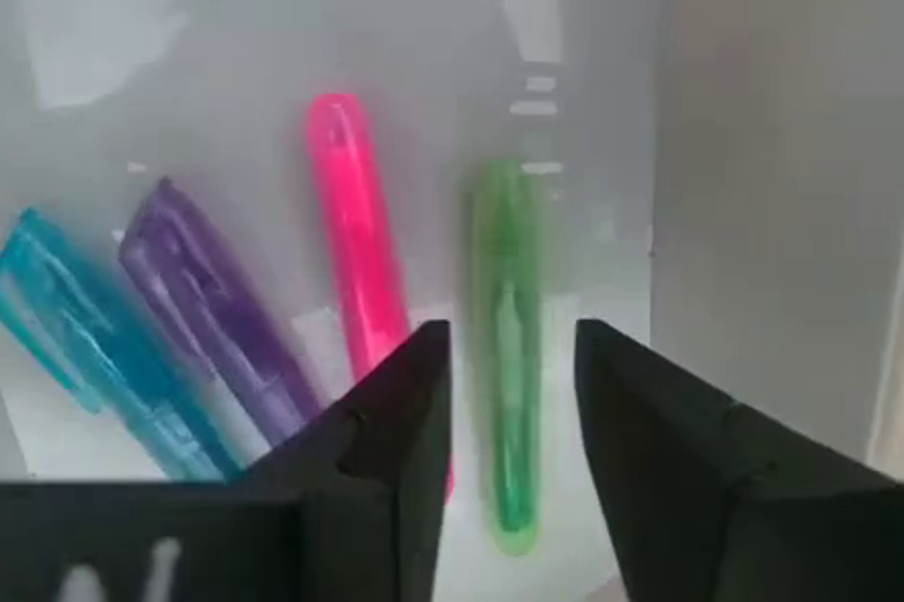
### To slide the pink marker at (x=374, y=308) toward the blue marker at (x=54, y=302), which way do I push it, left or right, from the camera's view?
left

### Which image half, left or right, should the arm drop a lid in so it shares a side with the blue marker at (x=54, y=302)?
left

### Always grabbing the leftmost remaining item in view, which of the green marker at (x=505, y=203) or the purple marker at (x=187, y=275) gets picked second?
the green marker

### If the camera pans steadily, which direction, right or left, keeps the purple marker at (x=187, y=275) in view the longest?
left

